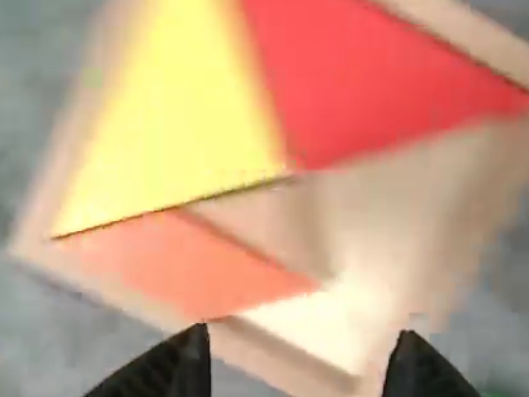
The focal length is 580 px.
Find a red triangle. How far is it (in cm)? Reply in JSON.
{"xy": [360, 82], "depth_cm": 15.7}
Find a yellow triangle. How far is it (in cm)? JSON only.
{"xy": [187, 130], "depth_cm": 16.2}
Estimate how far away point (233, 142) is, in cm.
16.2
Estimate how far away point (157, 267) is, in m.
0.173
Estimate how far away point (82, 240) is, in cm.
17.2
